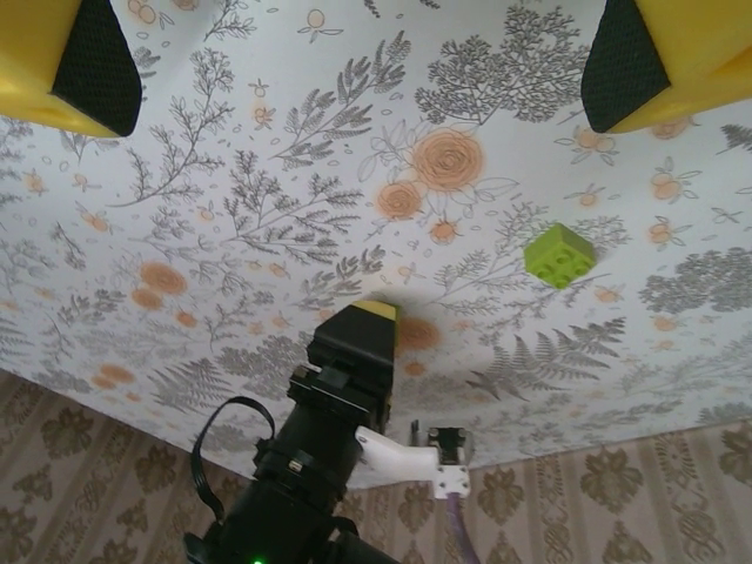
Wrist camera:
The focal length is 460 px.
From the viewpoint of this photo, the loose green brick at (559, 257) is eleven inches away.
